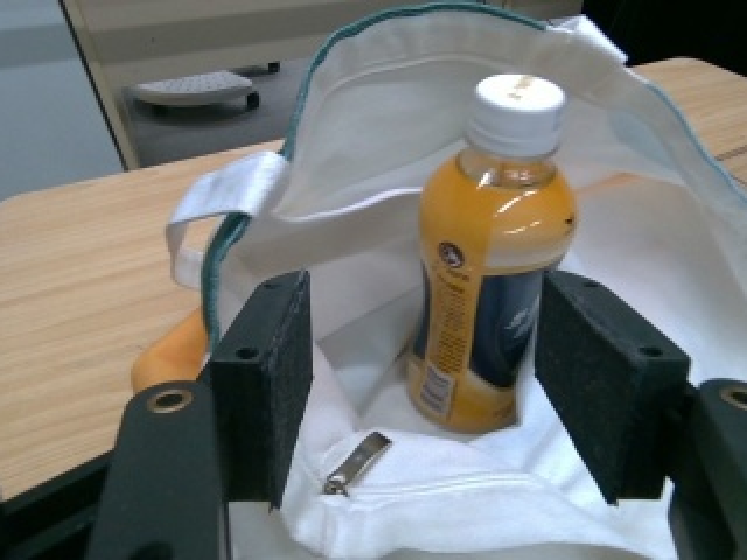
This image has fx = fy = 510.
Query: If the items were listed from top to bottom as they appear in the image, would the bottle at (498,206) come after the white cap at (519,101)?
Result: Yes
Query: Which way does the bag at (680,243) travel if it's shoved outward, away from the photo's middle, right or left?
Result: Right
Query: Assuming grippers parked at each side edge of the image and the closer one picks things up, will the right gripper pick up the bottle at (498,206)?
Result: Yes
